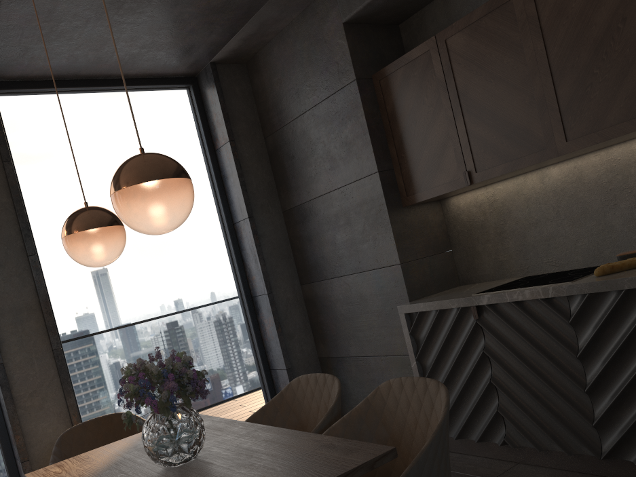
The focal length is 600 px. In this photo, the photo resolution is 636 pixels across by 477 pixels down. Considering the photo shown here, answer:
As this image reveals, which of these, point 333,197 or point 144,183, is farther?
point 333,197

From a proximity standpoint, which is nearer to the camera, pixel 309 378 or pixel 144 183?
pixel 144 183

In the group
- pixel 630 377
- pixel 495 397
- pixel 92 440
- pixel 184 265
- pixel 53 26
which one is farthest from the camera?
pixel 184 265

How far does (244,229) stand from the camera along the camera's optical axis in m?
4.69

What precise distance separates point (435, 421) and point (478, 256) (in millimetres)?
2071

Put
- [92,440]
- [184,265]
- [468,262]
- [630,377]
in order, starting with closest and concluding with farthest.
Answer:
1. [630,377]
2. [92,440]
3. [468,262]
4. [184,265]

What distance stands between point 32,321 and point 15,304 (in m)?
0.14

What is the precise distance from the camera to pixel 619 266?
2.77 m

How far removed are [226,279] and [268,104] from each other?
1388mm

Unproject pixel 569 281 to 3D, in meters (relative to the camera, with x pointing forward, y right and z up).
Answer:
(2.88, 1.20, -0.21)

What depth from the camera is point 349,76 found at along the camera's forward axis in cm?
392

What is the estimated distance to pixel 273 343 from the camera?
463 centimetres

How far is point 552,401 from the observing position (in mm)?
2974

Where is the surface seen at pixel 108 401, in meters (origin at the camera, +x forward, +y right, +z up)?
(4.06, -1.45, -1.13)

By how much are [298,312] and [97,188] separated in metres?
1.75

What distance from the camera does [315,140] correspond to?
4313 mm

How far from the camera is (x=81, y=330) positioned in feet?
13.3

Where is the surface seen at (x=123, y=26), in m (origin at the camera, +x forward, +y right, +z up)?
(3.75, -1.18, 1.28)

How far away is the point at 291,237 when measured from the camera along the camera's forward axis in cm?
478

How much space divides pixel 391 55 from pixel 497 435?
2.50 meters

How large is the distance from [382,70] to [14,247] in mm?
2530

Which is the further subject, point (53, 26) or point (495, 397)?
point (53, 26)

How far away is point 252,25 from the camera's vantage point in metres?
4.21
